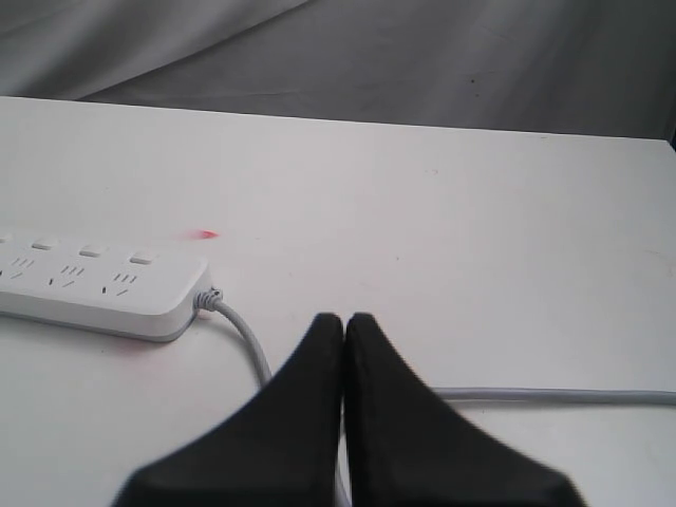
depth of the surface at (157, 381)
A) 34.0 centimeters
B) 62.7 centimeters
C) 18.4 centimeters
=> A
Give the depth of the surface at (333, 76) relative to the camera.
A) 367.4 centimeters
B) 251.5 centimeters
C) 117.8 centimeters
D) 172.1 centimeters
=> C
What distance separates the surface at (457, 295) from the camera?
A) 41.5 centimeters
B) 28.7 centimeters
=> A
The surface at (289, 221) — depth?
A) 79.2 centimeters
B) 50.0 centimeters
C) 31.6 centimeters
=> B
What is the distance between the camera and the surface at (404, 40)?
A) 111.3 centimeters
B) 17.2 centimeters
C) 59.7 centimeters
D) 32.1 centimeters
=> A
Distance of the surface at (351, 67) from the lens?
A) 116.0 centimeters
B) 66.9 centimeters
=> A
